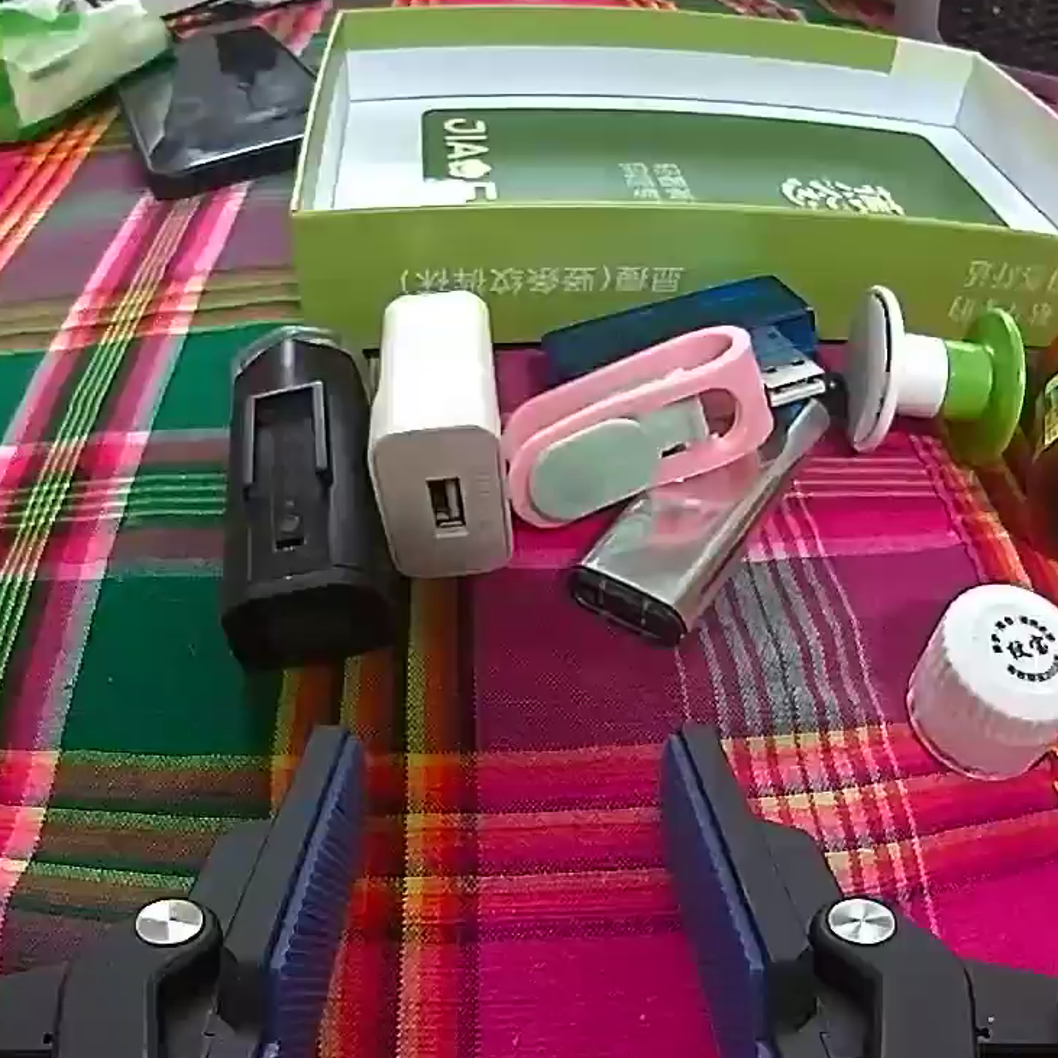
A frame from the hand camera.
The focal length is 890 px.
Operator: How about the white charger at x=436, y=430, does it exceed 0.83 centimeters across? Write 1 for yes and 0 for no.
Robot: 1
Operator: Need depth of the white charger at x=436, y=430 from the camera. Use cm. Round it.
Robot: 13 centimeters
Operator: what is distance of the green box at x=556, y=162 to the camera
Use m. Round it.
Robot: 0.25 meters
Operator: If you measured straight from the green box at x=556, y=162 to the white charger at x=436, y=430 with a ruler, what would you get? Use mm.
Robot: 155 millimeters
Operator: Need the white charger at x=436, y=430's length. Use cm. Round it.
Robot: 5 centimeters
